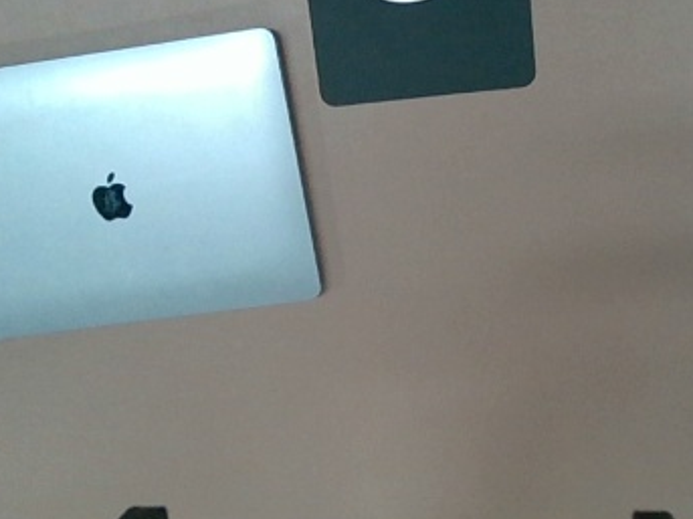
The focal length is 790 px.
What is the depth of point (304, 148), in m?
0.609
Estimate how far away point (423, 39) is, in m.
0.588
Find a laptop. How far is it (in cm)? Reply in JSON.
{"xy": [116, 186], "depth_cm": 61.0}
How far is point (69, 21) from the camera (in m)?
0.586
